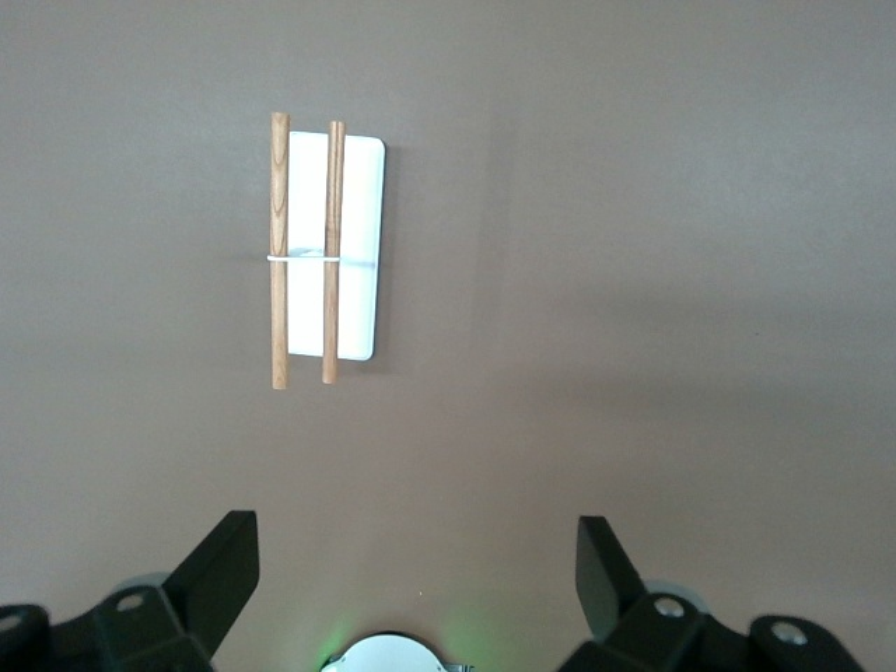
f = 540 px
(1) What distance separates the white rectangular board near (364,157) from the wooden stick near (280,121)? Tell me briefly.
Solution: That's roughly 12.9 centimeters.
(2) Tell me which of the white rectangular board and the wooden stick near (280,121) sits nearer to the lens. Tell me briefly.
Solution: The wooden stick, by the look of it.
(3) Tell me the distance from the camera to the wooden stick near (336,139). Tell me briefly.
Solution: 46.9 centimeters from the camera.
